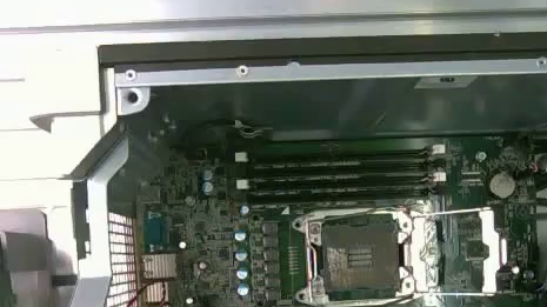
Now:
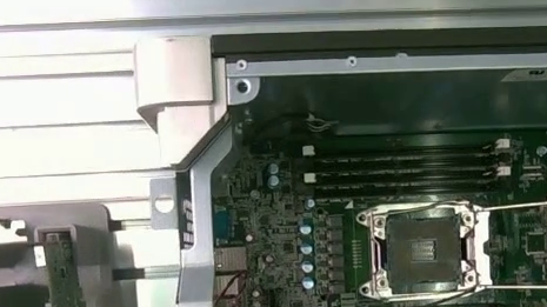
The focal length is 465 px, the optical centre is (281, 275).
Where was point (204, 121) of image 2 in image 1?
[94, 132]
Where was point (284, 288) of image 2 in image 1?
[219, 295]
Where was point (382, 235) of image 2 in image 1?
[319, 242]
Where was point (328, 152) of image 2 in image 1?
[263, 158]
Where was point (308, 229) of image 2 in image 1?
[243, 236]
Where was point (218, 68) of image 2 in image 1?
[107, 78]
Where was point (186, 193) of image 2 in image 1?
[84, 203]
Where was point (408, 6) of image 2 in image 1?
[347, 10]
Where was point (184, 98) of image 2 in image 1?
[72, 108]
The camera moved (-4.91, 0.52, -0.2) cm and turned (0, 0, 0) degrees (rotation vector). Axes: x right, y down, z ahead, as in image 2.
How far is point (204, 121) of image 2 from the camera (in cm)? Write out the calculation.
Same point in image 1: (94, 132)
Lens distortion: small
With the camera's turn undone = (94, 132) rotated by (0, 0, 0) degrees = (94, 132)
Disparity in x = 94 - 204 = -110 px
Pixels from centre = 94 - 281 = -187 px
Depth = (focal length × move right - pixels from centre × move ahead) / disparity = (465 × (-4.91) - (-187) × (-0.2)) / (-110) = (-2283.15 - 37.4) / (-110) = -2320.55 / (-110) = 21.1 cm
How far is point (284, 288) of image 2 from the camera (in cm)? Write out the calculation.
Same point in image 1: (219, 295)
Lens distortion: small
With the camera's turn undone = (219, 295) rotated by (0, 0, 0) degrees = (219, 295)
Disparity in x = 219 - 284 = -65 px
Pixels from centre = 219 - 281 = -62 px
Depth = (focal length × move right - pixels from centre × move ahead) / disparity = (465 × (-4.91) - (-62) × (-0.2)) / (-65) = (-2283.15 - 12.4) / (-65) = -2295.55 / (-65) = 35.3 cm
